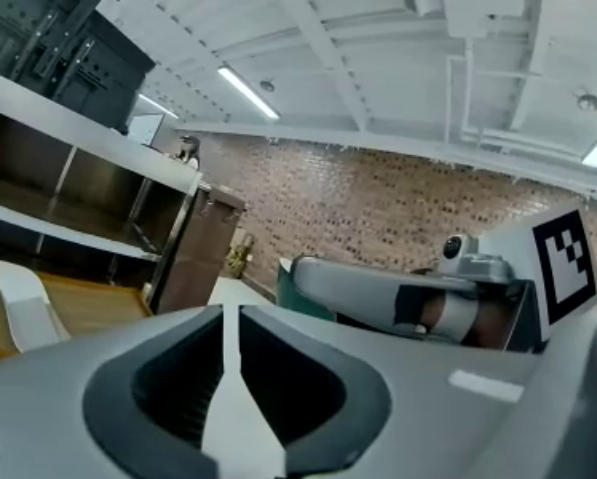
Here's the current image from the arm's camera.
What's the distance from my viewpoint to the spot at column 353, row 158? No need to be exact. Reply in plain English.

Approximately 11 feet.

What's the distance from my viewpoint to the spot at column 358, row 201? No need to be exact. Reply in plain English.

Approximately 11 feet.

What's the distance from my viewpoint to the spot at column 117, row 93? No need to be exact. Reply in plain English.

Approximately 3 feet.

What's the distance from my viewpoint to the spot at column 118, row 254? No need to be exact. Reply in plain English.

Approximately 3 feet.

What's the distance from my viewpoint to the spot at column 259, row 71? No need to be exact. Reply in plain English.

Approximately 10 feet.

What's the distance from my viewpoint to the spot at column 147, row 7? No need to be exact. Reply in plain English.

Approximately 6 feet.

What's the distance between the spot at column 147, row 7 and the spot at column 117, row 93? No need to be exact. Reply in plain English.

Around 8 feet.

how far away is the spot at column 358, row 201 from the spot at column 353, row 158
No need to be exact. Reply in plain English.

It comes to 2 feet.

